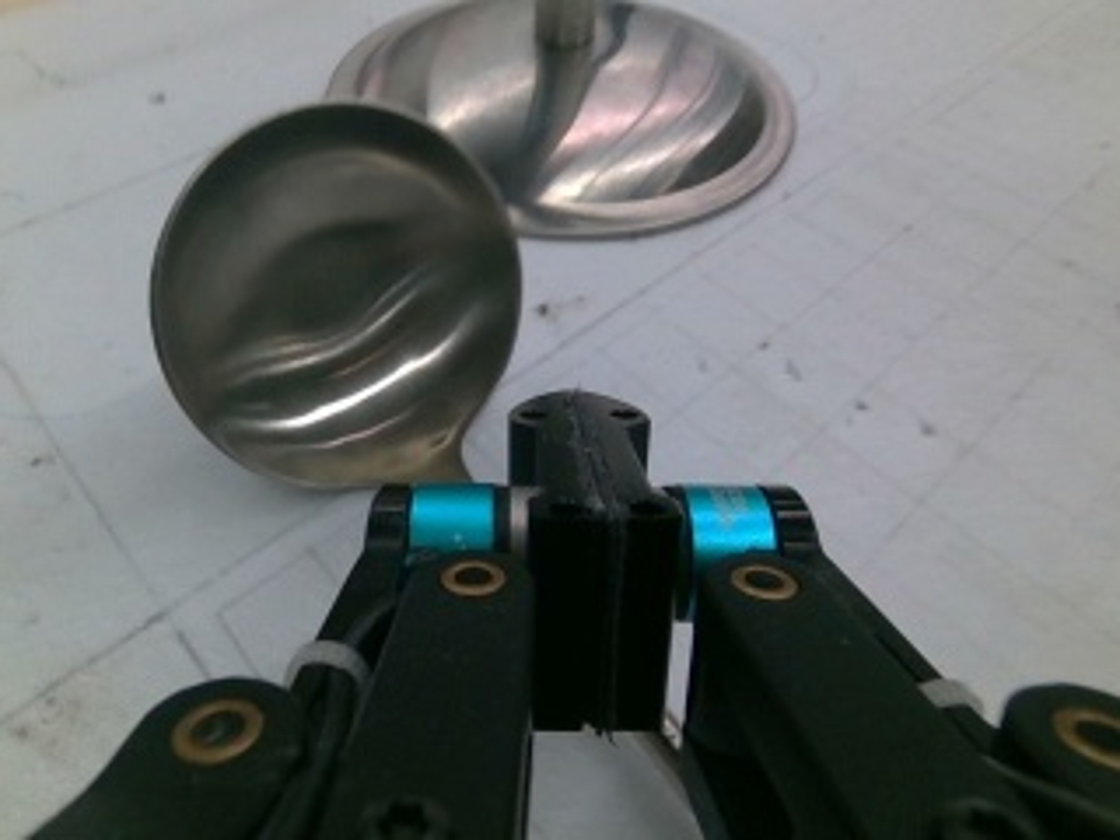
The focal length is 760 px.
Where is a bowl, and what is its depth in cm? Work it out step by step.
Position in the image: (334, 316)
Edges: (336, 106), (336, 488)
Size in the image = 488 - 106 = 382 px
Physical size ≈ 6.8 cm
Distance from the camera = focal length * physical size / size in the image = 760 * 6.8 / 382 = 13.5 cm
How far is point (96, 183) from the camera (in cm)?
21.4
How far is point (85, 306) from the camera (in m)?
0.18
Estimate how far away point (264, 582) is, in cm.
13.8
